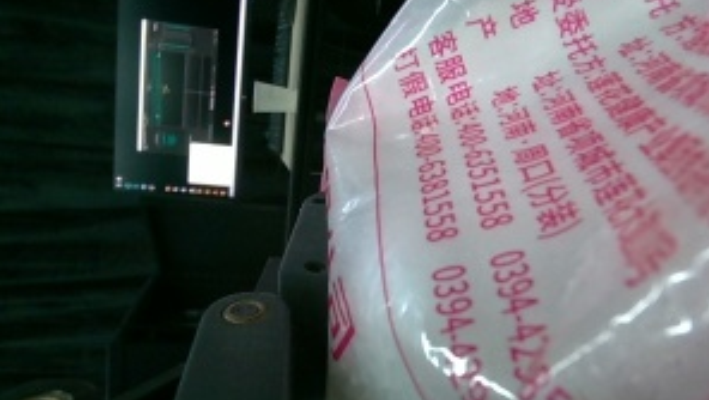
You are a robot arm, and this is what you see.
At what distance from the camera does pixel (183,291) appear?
221.8 cm.

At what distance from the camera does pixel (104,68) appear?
223.3 cm.

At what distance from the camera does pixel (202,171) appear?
192.7 cm.

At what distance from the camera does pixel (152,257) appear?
235.4 cm.

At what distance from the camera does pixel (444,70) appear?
12.2 cm.

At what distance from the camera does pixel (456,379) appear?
6.8 cm.

